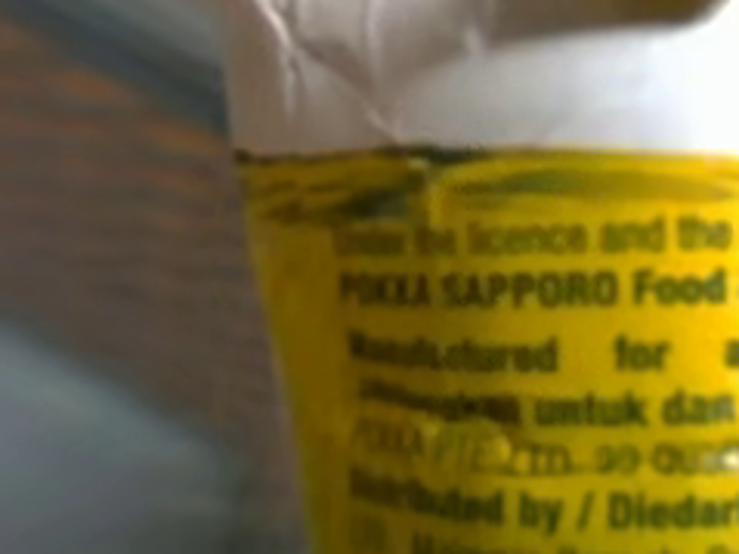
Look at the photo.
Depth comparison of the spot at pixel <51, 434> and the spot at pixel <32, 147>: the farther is the spot at pixel <51, 434>.
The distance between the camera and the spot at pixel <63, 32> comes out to 33.6 centimetres.
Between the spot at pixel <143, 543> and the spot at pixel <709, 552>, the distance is 45.9 centimetres.
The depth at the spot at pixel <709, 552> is 5.0 centimetres.
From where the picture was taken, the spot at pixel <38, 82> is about 36.0 centimetres away.
